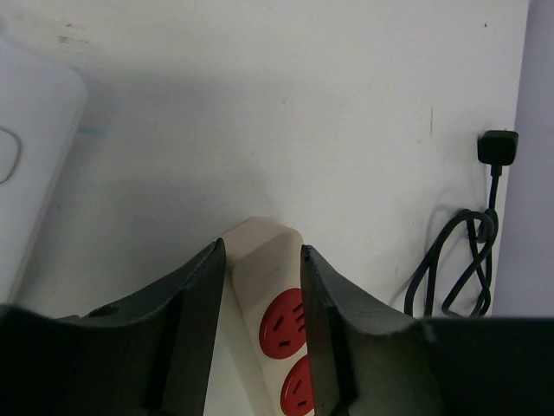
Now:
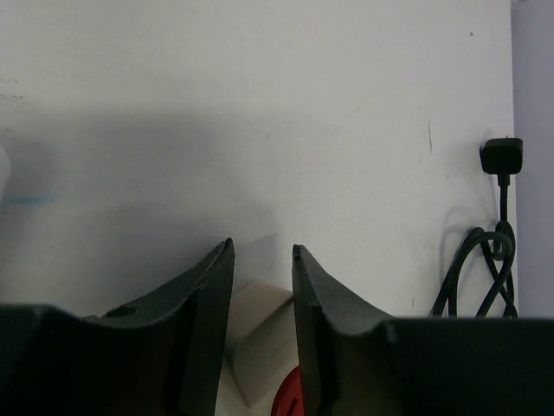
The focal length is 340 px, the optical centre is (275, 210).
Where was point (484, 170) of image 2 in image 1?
[479, 159]
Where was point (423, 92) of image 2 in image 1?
[431, 77]
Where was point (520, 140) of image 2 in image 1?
[517, 134]
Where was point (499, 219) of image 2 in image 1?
[487, 207]
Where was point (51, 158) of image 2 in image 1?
[114, 99]
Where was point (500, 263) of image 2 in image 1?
[482, 244]
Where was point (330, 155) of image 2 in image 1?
[339, 125]
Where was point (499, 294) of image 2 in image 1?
[475, 272]
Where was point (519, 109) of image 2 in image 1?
[523, 104]
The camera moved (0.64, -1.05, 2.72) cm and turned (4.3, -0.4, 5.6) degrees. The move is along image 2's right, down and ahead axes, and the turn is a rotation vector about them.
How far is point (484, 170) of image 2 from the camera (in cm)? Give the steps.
Same point in image 1: (479, 159)
Lens distortion: small
Without the rotation = (479, 159) rotated by (-4.3, 0.4, -5.6) degrees = (475, 165)
Disparity in x = 475 − 484 = -9 px, too small to triangulate
Estimated depth ≈ 36.0 cm
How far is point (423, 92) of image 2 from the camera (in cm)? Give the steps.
Same point in image 1: (431, 77)
Lens distortion: small
Without the rotation = (431, 77) rotated by (-4.3, 0.4, -5.6) degrees = (417, 91)
Disparity in x = 417 − 423 = -6 px, too small to triangulate
Estimated depth ≈ 27.2 cm
